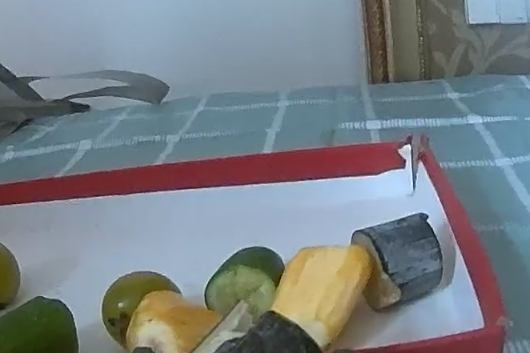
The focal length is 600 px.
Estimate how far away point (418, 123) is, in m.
0.497
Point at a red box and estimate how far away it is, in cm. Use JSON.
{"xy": [83, 230], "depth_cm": 36.3}
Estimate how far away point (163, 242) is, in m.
0.335
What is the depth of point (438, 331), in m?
0.230
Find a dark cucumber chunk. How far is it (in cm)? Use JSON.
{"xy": [403, 247], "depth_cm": 23.8}
